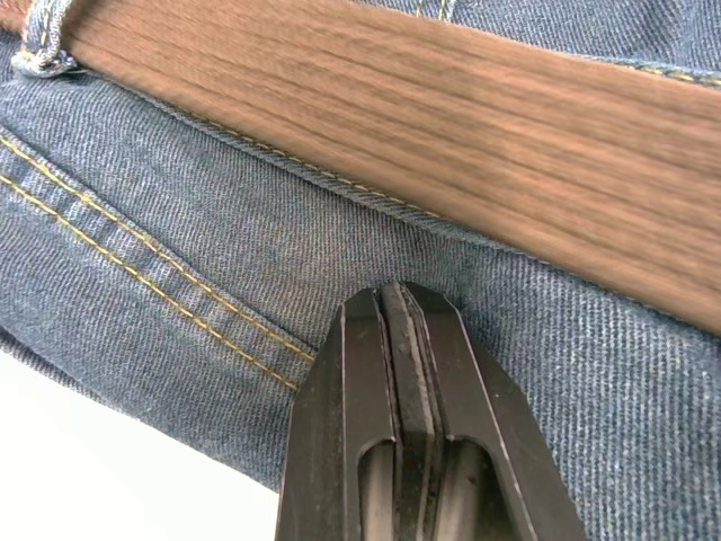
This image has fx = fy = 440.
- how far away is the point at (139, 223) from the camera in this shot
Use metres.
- 0.105 m
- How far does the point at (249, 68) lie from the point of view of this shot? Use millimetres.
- 97 mm
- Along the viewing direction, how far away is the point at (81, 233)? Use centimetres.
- 10.2 cm
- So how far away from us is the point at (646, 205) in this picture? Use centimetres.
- 7.2 cm
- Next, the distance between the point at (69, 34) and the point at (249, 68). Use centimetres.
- 5.1 cm
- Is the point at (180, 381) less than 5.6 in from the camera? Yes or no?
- yes
